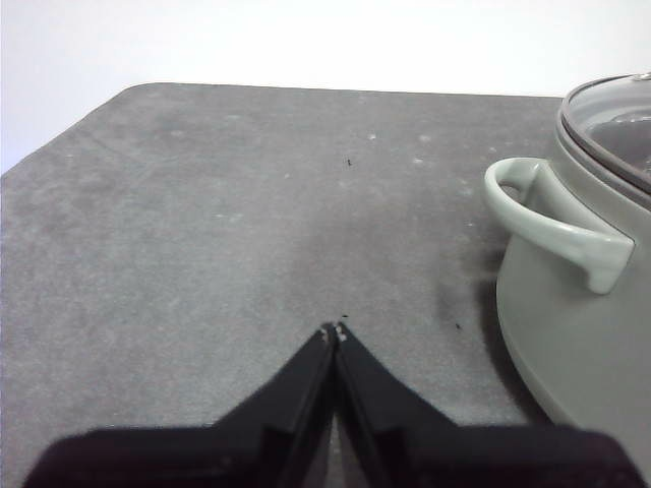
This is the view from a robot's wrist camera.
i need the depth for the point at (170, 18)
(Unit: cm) It's about 68.1 cm away.
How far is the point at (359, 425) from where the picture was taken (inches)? About 3.2 in from the camera.
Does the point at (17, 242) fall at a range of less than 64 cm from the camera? yep
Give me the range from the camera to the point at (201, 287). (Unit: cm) Its depth is about 32.3 cm.
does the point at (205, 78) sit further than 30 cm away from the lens yep
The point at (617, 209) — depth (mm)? About 171 mm.
